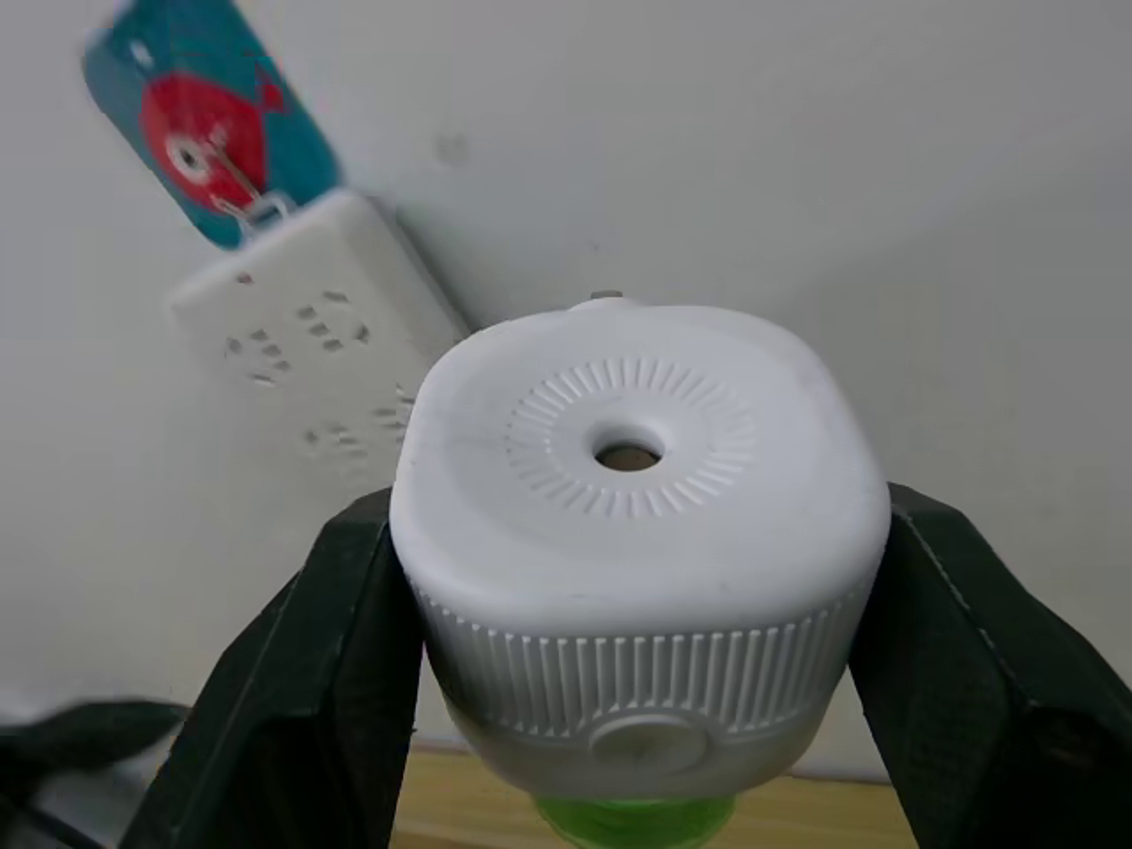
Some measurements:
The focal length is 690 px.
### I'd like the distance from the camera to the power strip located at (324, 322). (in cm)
The z-distance from the camera to the power strip located at (324, 322) is 23.3 cm.

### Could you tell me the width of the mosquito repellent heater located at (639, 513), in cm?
Measured across, the mosquito repellent heater located at (639, 513) comes to 5.0 cm.

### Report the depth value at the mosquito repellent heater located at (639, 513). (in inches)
Looking through the camera, the mosquito repellent heater located at (639, 513) is about 2.9 in away.

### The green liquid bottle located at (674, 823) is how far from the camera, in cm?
The green liquid bottle located at (674, 823) lies at roughly 9.2 cm from the camera.

